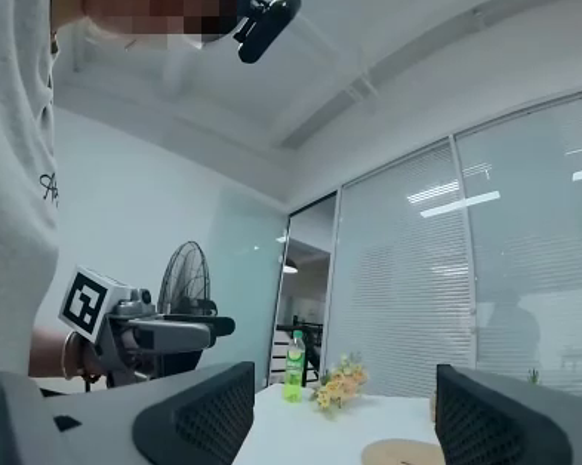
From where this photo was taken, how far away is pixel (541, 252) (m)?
It's roughly 0.626 m from the lens.
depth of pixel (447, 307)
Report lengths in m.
Somewhere near 0.946 m.
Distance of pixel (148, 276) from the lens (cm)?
Its depth is about 182.3 cm.
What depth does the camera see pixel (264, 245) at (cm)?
The camera is 250.4 cm from pixel (264, 245).
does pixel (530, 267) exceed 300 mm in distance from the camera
Yes
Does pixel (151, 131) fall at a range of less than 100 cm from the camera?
No
